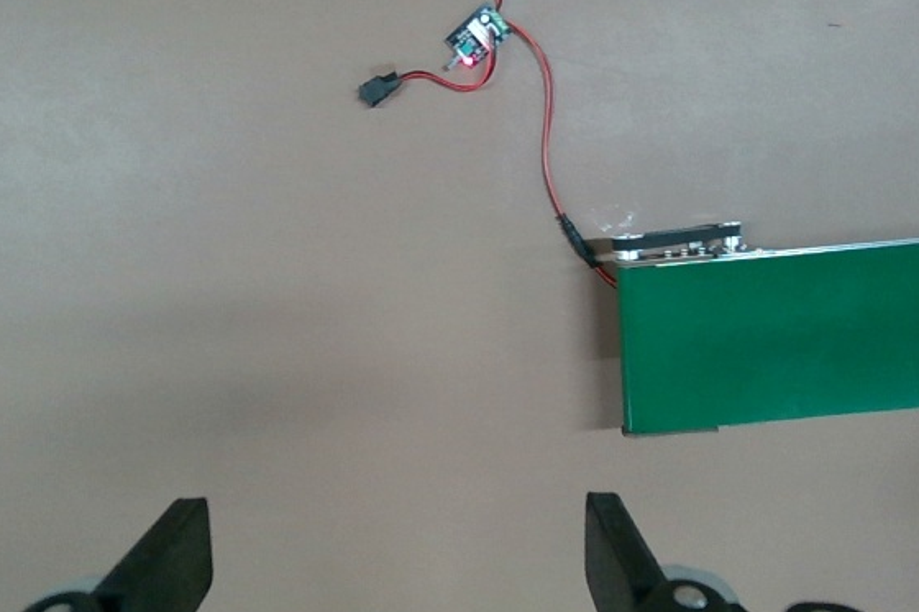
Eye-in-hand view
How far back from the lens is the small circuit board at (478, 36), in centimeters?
56.7 centimeters
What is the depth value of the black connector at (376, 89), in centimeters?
57.0 centimeters
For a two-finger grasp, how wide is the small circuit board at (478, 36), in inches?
1.4 inches
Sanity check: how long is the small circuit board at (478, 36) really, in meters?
0.060 meters
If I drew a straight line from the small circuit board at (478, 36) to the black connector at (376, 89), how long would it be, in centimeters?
10.2 centimeters
